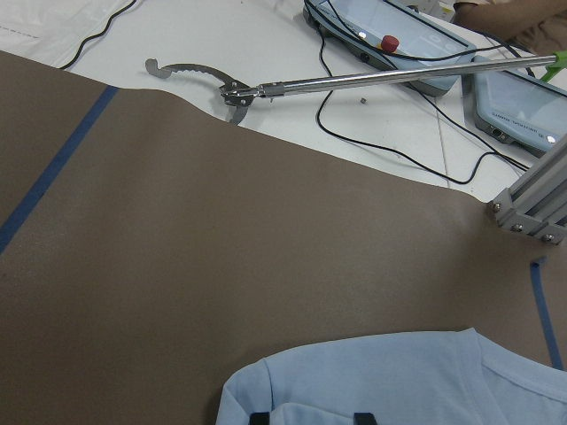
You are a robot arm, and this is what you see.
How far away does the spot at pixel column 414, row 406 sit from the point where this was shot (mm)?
261 mm
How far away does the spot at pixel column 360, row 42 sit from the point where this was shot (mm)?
712 mm
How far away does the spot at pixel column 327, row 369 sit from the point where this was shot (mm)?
259 mm
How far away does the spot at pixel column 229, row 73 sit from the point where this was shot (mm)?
598 mm
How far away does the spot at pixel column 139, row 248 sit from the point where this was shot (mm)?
274 mm
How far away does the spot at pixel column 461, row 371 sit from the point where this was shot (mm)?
285 mm
